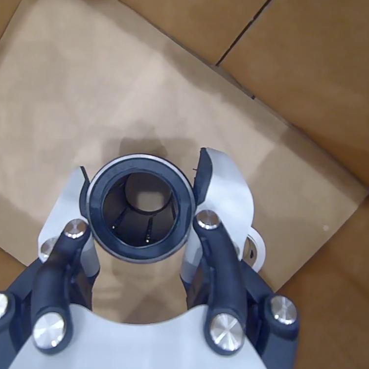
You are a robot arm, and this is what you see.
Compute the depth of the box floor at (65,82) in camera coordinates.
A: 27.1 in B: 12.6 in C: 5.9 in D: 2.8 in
C
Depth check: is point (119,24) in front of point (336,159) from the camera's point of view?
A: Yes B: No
A
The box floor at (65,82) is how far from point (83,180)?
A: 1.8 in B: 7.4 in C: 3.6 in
C
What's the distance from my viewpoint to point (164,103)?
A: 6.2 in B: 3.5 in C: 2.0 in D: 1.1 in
A
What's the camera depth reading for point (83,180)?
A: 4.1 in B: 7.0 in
A
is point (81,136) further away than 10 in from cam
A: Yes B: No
B
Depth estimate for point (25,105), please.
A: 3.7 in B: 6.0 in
B
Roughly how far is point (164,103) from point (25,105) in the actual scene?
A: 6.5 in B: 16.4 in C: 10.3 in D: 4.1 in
D
